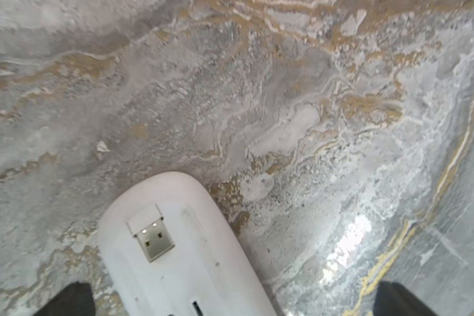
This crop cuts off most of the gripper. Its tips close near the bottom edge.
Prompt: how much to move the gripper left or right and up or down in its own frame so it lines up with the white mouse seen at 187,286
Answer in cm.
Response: 2.2cm left, 3.0cm down

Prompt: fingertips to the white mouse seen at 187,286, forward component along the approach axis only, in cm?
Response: 2.7cm

